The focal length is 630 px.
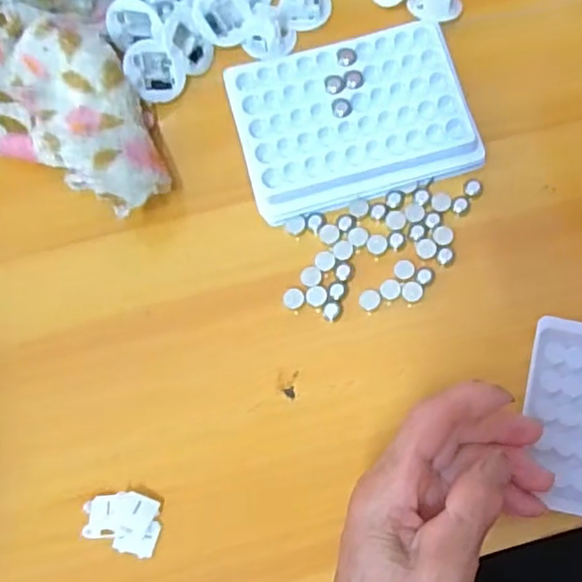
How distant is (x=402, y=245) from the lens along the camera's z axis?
1.141ft

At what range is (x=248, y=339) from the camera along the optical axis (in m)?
0.35

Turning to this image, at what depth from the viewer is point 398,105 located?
0.35 meters

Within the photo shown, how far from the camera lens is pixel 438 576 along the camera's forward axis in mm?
232

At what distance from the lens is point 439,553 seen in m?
0.23

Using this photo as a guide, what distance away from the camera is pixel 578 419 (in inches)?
11.78

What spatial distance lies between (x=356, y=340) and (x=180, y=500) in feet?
0.40

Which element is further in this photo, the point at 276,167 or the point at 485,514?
the point at 276,167

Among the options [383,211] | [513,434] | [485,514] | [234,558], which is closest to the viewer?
[485,514]

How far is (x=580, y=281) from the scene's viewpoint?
33.0 centimetres

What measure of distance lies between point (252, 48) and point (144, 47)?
5.9cm

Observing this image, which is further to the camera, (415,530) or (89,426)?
(89,426)

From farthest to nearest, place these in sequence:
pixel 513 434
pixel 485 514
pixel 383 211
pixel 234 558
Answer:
pixel 383 211, pixel 234 558, pixel 513 434, pixel 485 514

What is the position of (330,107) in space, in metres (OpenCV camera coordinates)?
(0.026, -0.100, 0.360)

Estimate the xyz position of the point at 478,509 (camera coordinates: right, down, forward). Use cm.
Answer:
(7.8, 9.0, 24.2)

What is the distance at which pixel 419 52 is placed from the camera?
1.188 feet

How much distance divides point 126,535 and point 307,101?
246 mm

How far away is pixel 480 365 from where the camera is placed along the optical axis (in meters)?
0.33

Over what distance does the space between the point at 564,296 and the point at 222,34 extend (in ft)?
0.82

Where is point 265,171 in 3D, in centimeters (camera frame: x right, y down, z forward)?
(-1.0, -6.3, 35.5)

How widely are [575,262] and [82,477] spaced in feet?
0.93

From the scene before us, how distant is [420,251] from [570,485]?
0.482 ft

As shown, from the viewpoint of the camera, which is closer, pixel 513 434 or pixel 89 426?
pixel 513 434
